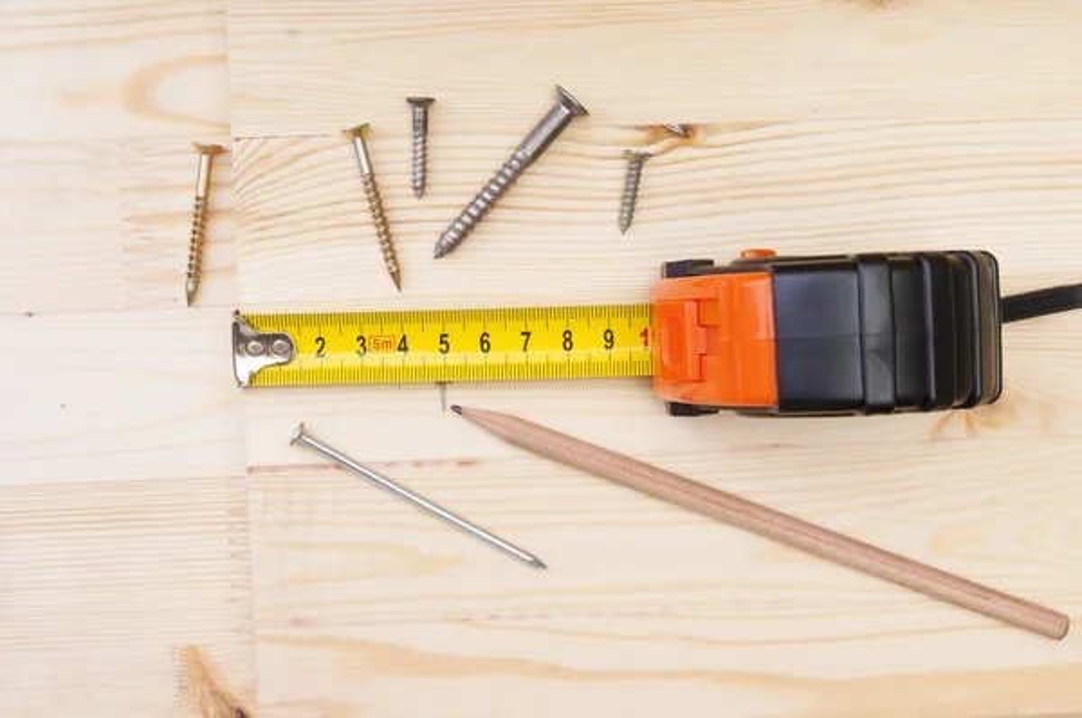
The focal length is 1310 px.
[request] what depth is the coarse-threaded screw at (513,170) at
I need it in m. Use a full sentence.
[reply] The distance between the lens and the coarse-threaded screw at (513,170) is 0.320 m.
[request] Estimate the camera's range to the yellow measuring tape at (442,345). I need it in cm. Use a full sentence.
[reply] Looking through the camera, the yellow measuring tape at (442,345) is about 32.2 cm away.
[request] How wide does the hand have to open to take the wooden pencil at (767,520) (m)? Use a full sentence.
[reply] The true width of the wooden pencil at (767,520) is 0.007 m.
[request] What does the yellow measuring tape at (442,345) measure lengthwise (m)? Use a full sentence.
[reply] The longest side of the yellow measuring tape at (442,345) is approximately 0.103 m.
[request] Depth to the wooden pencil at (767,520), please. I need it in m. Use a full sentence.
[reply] Relative to the camera, the wooden pencil at (767,520) sits at a depth of 0.324 m.
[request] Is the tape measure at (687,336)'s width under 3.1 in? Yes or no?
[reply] Yes.
